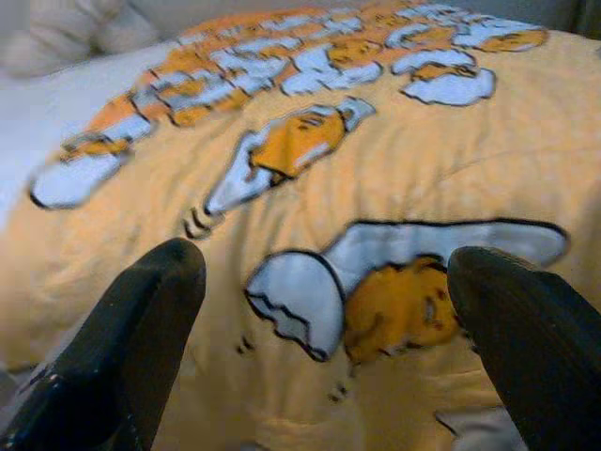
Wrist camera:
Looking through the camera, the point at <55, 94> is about 37 inches away.
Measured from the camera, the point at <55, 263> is 16 inches away.
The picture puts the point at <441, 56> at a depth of 25 inches.
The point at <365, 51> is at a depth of 30 inches.
